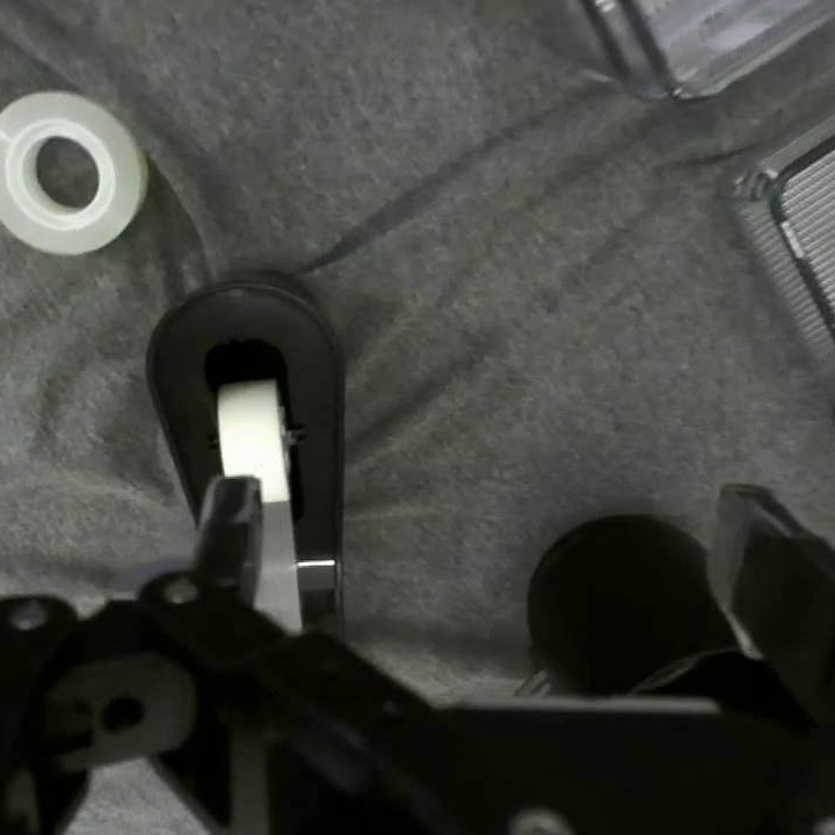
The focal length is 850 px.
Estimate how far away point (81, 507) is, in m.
0.35
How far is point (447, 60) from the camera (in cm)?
29.3
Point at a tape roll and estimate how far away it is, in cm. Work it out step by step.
Pixel: (60, 230)
Edge pixels: (12, 233), (109, 112)
Size in the image = √((109 - 12)² + (233 - 112)²) = 155 px
Actual size ≈ 5.3 cm
Distance from the camera = focal length · actual size / size in the image = 850 · 5.3 / 155 = 29.1 cm
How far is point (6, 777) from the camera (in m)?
0.08
